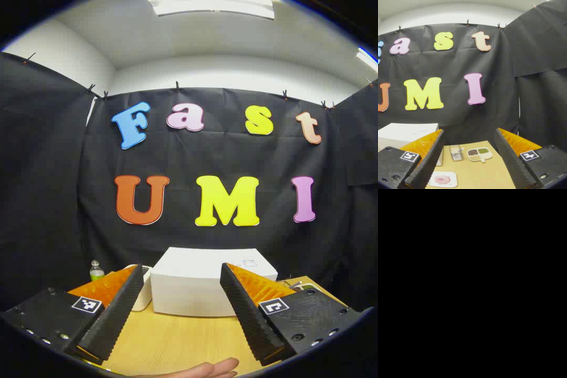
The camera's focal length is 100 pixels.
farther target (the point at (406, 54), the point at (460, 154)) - the point at (406, 54)
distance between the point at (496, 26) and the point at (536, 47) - 0.669 metres
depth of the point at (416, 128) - 0.588 metres
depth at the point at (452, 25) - 0.856 metres
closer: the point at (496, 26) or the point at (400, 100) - the point at (400, 100)
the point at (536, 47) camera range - 0.636 metres
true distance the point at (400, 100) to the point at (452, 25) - 1.026 metres
